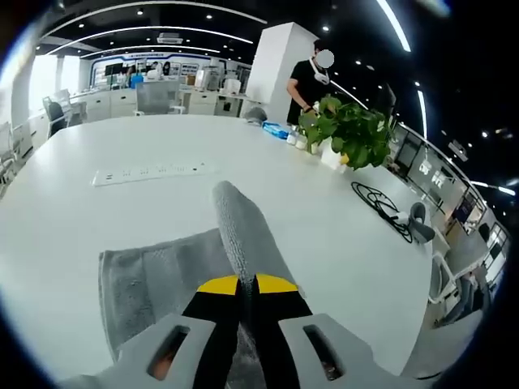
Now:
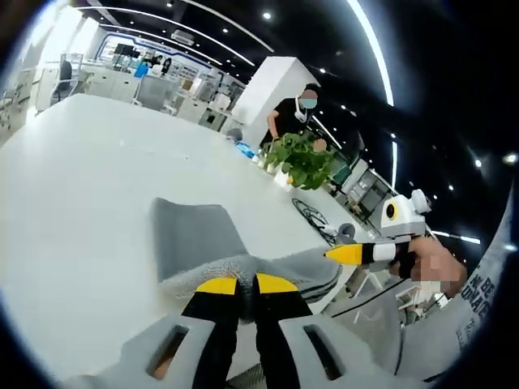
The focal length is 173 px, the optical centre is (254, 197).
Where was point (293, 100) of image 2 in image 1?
[307, 62]
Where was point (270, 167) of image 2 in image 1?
[314, 146]
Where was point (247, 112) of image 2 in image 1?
[262, 89]
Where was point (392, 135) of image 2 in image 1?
[416, 83]
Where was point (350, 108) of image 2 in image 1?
[366, 62]
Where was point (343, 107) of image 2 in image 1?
[358, 62]
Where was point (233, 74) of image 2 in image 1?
[235, 59]
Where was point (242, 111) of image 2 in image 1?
[255, 90]
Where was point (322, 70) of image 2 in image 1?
[325, 28]
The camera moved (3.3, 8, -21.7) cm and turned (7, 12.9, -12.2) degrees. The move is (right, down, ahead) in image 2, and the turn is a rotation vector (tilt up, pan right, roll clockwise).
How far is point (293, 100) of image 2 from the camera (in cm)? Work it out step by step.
Same point in image 1: (307, 62)
Lens distortion: too large to triangulate
Depth: about 158.9 cm
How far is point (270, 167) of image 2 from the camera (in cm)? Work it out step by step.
Same point in image 1: (314, 146)
Lens distortion: too large to triangulate
Depth: about 99.4 cm
